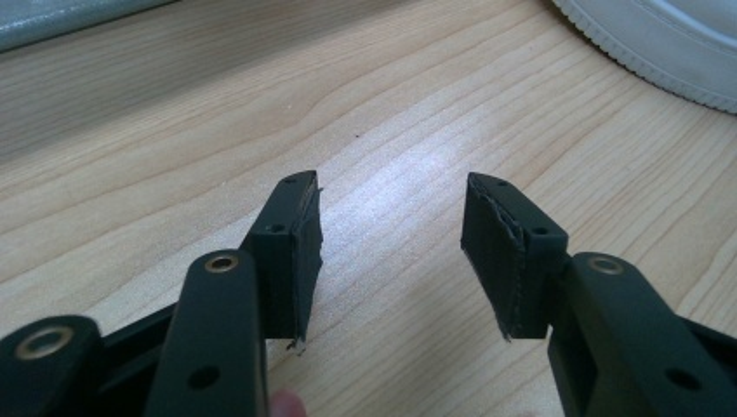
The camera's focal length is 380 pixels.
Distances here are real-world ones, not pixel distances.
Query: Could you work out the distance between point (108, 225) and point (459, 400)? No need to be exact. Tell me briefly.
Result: roughly 12 cm
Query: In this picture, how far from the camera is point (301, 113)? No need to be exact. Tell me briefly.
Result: 14 cm or so.
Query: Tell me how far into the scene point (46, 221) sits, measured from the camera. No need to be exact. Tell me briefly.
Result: 11 cm, roughly.
